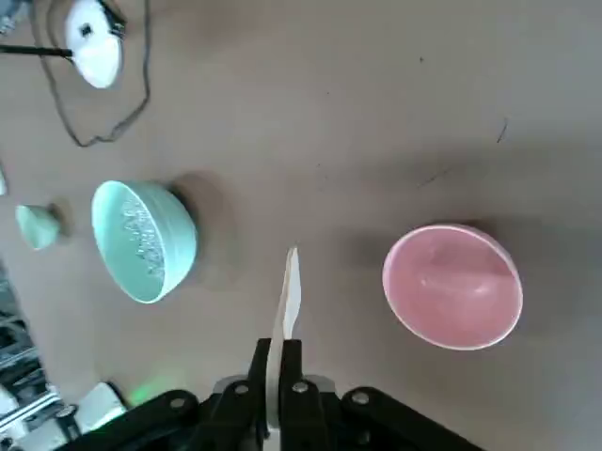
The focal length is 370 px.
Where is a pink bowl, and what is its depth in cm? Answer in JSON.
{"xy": [451, 287], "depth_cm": 36.4}
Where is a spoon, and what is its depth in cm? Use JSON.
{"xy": [284, 324], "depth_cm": 16.3}
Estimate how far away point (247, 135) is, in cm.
48.6
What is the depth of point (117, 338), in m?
0.94
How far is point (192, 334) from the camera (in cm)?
71.2
